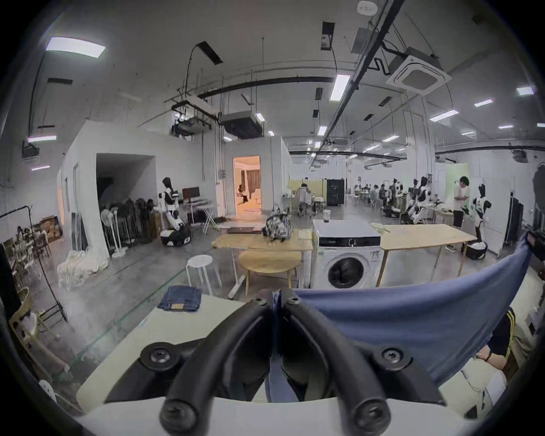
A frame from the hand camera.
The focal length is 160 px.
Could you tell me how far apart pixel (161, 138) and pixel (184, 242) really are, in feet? 11.1 ft
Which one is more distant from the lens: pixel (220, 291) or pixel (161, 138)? pixel (161, 138)
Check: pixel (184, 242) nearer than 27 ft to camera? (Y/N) Y
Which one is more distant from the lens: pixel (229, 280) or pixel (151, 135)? pixel (151, 135)
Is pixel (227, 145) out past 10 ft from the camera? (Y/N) Y
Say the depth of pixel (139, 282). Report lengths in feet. 6.1 ft
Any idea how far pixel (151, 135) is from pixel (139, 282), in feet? 13.1 ft
